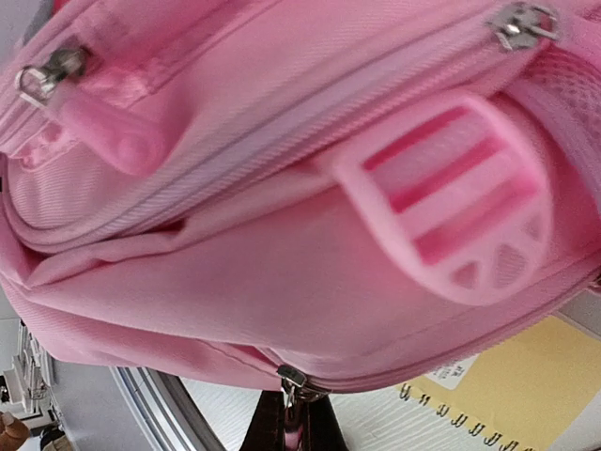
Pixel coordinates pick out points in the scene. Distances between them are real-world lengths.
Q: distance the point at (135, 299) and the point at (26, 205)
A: About 54 millimeters.
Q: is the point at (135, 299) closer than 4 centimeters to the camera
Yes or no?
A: no
